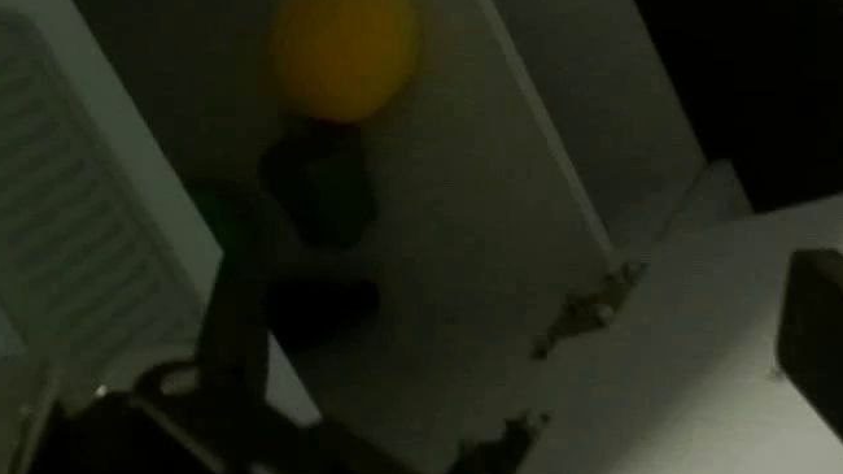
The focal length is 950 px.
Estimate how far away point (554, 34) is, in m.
0.44
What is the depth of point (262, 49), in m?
0.44
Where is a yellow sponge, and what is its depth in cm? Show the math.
Location: (345, 22)
Edges: (270, 42), (419, 42)
Span in pixels = 419 - 270 = 149 px
Physical span ~ 6.2 cm
Depth = focal length * physical span / span in pixels = 950 * 6.2 / 149 = 39.5 cm
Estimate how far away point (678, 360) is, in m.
0.31
